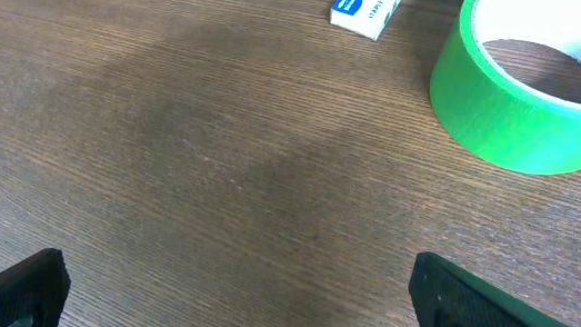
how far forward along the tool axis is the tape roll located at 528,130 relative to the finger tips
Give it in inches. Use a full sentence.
The approach depth from the fingertips to the tape roll located at 528,130 is about 2.6in.

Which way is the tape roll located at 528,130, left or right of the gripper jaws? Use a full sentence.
With respect to the fingers, the tape roll located at 528,130 is located on the right.

